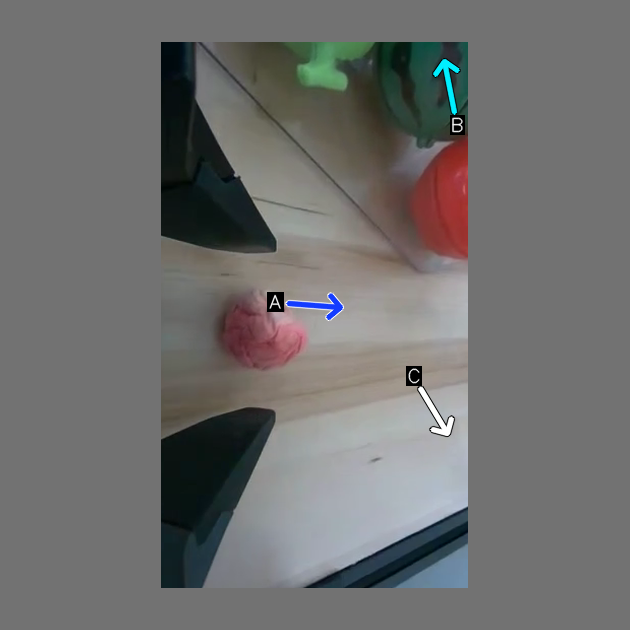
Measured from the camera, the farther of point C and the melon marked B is point C.
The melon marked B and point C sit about 175 millimeters from each other.
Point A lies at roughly 146 millimeters from the camera.
